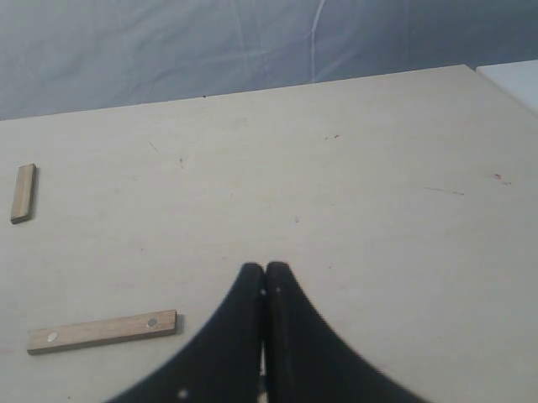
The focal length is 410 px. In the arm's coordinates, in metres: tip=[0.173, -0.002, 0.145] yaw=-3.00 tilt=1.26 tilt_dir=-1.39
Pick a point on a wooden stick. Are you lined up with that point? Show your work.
Wooden stick: pixel (157, 323)
Spot straight below the gripper: below the image
Error right in the image ≈ -0.103 m
Error up in the image ≈ 0.113 m
Image right, in the arm's axes = (cos(yaw), sin(yaw)) = (cos(-3.00), sin(-3.00)) = (-0.990, -0.141)
Image up, in the arm's axes = (-sin(yaw), cos(yaw)) = (0.141, -0.990)
Move = error right · image right + error up · image up = -0.103 · (-0.990, -0.141) + 0.113 · (0.141, -0.990) = (0.118, -0.097) m
New position = tip + move = (0.173, -0.002) + (0.118, -0.097) = (0.291, -0.099) m
Distance to move = √(0.118² + (-0.097)²) = 0.153 m
Lined up (within 0.02 m)? 0.153 ≥ 0.02, so no
